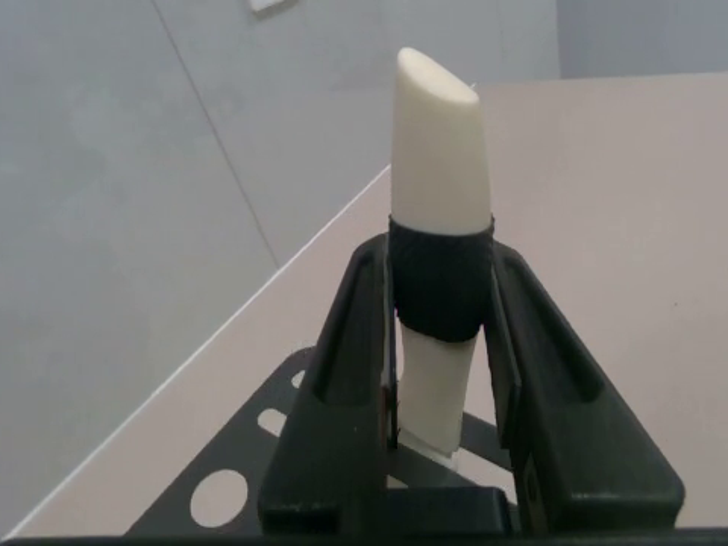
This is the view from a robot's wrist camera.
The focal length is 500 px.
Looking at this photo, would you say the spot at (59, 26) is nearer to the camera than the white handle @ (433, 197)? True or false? false
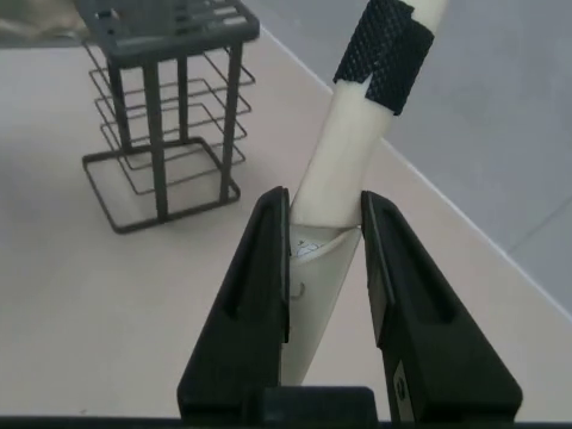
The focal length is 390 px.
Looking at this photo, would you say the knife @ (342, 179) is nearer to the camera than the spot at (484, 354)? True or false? false
